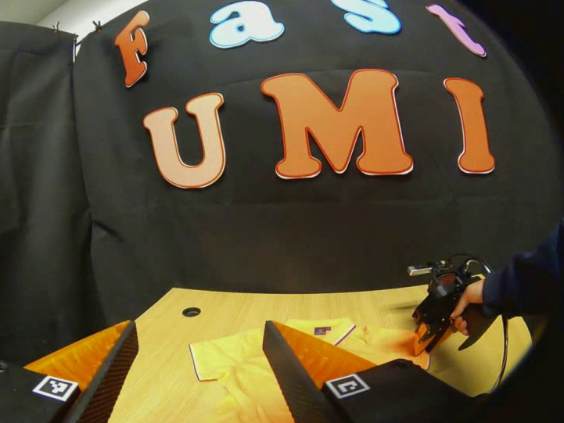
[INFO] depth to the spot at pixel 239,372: 0.393 m
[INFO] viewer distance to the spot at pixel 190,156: 0.740 m
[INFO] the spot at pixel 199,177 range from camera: 0.750 m
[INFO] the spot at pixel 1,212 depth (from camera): 0.383 m
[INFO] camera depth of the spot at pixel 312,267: 0.770 m
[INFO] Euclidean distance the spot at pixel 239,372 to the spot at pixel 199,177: 0.630 m
